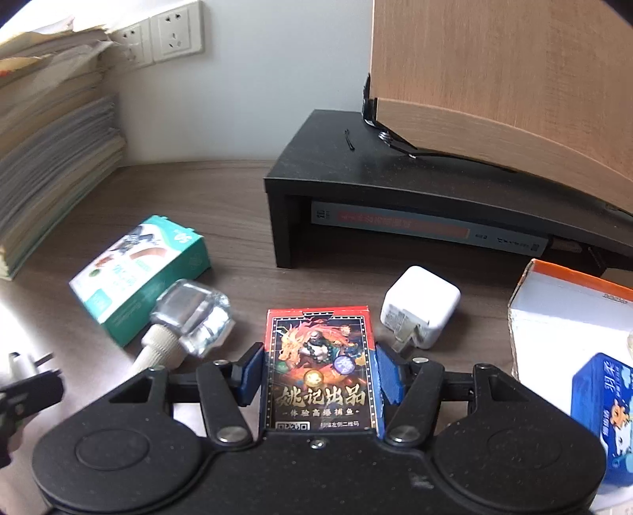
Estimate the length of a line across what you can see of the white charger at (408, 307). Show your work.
Actual size ≈ 4.1 cm
Opposite edges: (385, 293), (443, 329)
Apparent size = √((443 - 385)² + (329 - 293)²) = 68 px
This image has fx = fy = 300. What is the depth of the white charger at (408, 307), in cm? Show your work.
Distance = focal length · actual size / apparent size = 300 · 4.1 / 68 = 18.1 cm
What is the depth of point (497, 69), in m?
0.160
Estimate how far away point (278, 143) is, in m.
0.375
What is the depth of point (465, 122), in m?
0.180
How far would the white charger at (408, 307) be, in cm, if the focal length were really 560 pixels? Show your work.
Distance = focal length · actual size / apparent size = 560 · 4.1 / 68 = 33.8 cm
